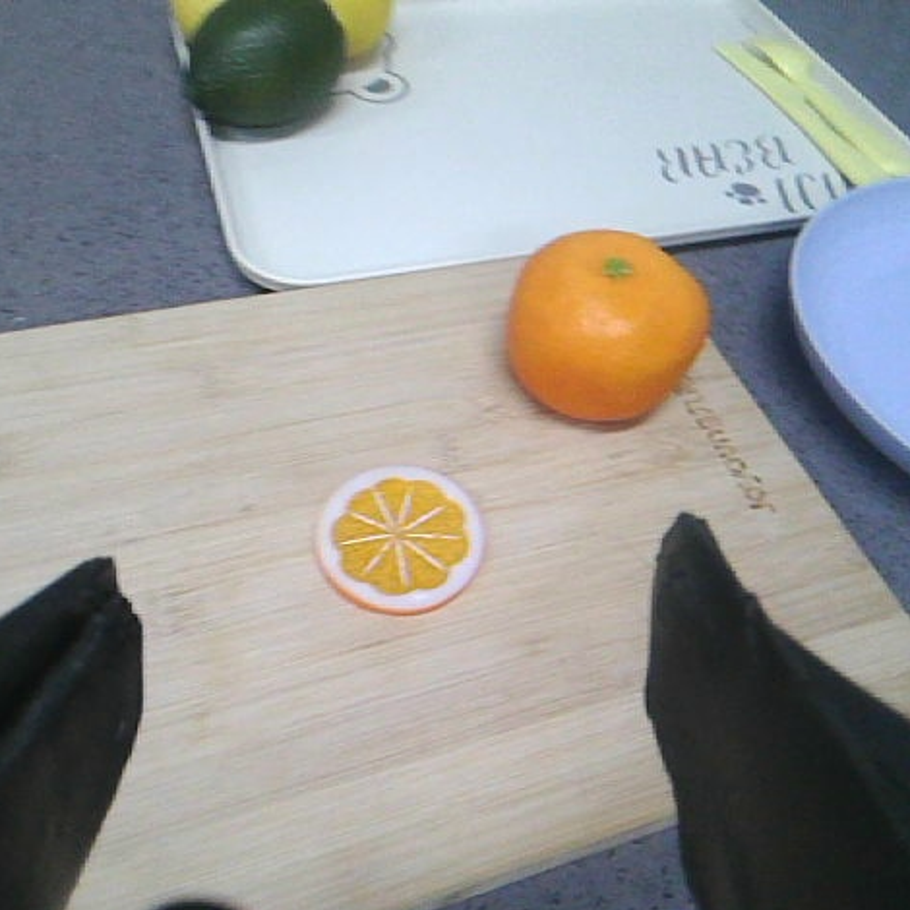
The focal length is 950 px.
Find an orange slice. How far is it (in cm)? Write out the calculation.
Location: (401, 531)
Edge pixels: (316, 540), (483, 540)
Apparent size = 483 - 316 = 167 px
Real size ~ 5.6 cm
Distance = focal length * real size / apparent size = 950 * 5.6 / 167 = 31.9 cm
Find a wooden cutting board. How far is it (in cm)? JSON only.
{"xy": [345, 765], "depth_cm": 27.0}
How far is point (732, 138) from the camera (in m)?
0.535
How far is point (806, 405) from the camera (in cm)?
40.3
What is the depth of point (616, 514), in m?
0.339
